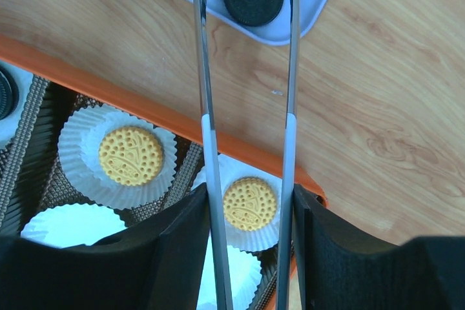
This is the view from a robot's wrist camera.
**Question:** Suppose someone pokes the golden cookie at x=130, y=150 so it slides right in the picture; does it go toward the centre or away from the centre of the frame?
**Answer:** toward the centre

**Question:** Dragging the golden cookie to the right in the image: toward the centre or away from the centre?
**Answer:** toward the centre

